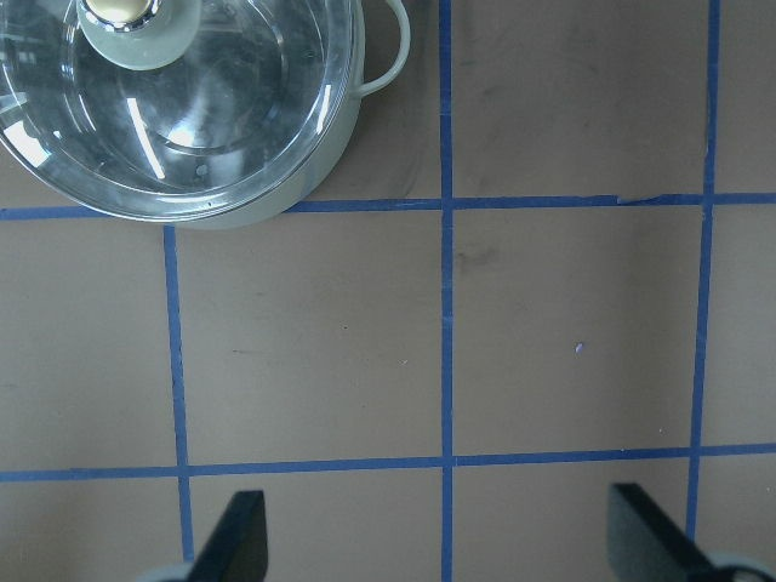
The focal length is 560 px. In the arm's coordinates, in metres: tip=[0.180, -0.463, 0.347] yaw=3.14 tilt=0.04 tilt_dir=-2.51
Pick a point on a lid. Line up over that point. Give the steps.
Lid: at (147, 132)
Where the gripper would land: (393, 329)
Gap right in the picture ~ -0.165 m
Gap up in the picture ~ 0.153 m
Picture right, in the arm's axes = (cos(yaw), sin(yaw)) = (cos(3.14), sin(3.14)) = (-1.000, 0.002)
Picture up, in the arm's axes = (-sin(yaw), cos(yaw)) = (-0.002, -1.000)
Move = gap right * picture right + gap up * picture up = -0.165 * (-1.000, 0.002) + 0.153 * (-0.002, -1.000) = (0.165, -0.153) m
New position = tip + move = (0.180, -0.463) + (0.165, -0.153) = (0.345, -0.616) m
Distance to move = sqrt(0.165**2 + (-0.153)**2) = 0.225 m
Already lined up (within 0.02 m)? 0.225 >= 0.02, so no
